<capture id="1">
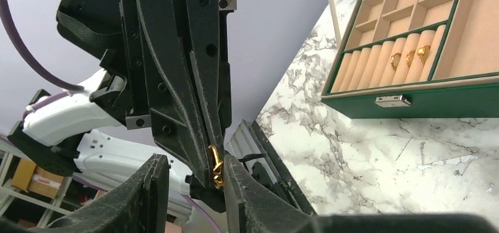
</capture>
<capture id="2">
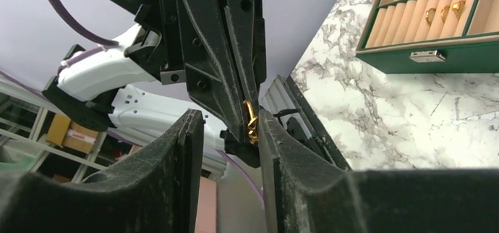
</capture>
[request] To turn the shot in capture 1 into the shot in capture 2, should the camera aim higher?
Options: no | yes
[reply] no
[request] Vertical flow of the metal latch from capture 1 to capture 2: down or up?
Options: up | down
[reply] up
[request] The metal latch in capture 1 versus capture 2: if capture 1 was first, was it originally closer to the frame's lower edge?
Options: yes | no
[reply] yes
